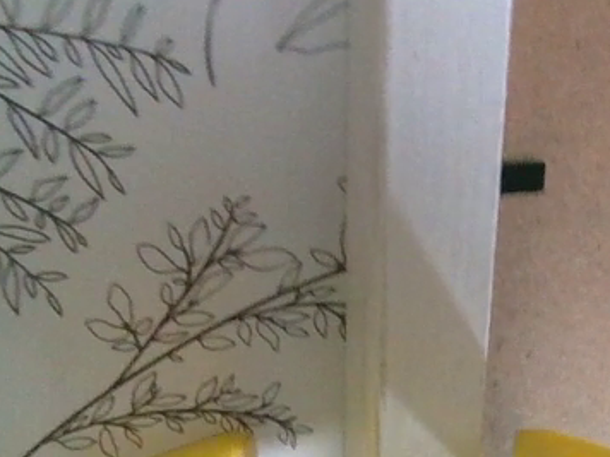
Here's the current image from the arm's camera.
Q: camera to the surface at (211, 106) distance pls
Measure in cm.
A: 8.5 cm.
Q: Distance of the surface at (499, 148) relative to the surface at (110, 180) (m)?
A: 0.048 m.
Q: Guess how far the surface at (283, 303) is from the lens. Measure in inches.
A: 3.7 in.
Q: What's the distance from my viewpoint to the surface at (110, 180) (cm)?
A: 8.6 cm.
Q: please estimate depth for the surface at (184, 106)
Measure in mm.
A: 85 mm.
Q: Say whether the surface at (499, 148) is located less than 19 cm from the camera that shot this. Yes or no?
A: Yes.
